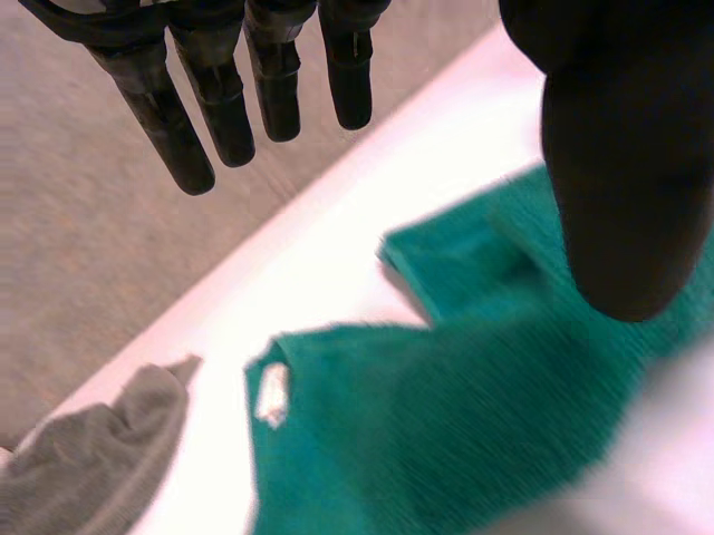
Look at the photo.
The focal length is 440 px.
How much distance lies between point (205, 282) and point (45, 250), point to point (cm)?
Somewhere around 22cm.

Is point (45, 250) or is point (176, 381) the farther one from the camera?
Point (45, 250) is further.

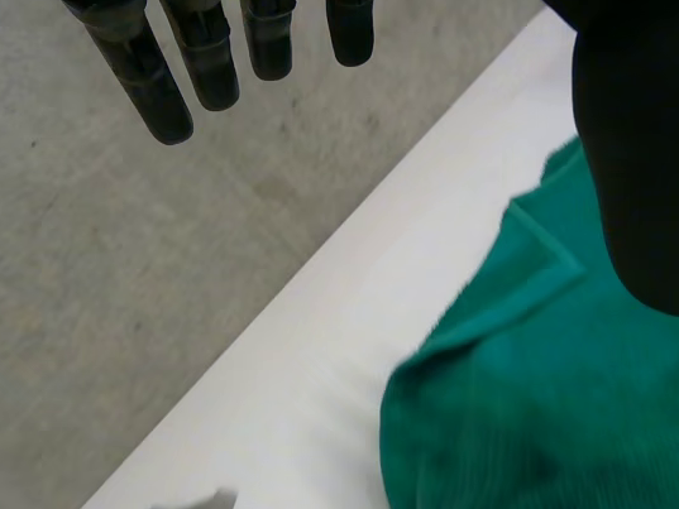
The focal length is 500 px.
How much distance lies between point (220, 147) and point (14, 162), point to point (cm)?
Somewhere around 22cm.

